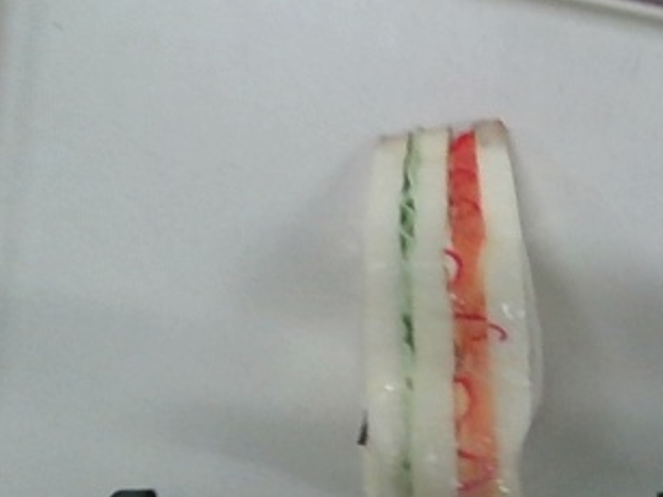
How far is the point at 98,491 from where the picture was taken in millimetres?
349

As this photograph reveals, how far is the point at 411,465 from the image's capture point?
0.836ft

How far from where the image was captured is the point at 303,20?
30.2cm

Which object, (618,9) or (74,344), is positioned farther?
(74,344)

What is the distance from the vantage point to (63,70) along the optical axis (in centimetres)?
32.0

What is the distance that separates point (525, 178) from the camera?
0.977 ft

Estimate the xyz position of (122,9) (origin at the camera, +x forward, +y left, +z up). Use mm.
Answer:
(312, 73, 85)

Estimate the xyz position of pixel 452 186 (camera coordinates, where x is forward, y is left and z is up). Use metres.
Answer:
(0.274, -0.040, 0.020)

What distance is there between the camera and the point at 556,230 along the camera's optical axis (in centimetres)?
30.0

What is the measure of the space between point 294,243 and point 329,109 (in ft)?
0.17

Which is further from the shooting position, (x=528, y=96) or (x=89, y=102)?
(x=89, y=102)

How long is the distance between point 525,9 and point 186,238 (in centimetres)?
15.0

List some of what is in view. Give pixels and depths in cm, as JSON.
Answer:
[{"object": "sandwich", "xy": [452, 355], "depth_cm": 25.2}, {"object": "tray", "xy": [126, 180], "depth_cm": 32.4}]

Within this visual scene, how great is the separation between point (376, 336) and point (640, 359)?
111mm

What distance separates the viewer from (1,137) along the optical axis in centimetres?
32.8

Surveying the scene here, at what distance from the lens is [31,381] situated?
0.34m

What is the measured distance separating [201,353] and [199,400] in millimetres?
19

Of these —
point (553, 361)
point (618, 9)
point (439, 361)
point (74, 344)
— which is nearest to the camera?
point (439, 361)
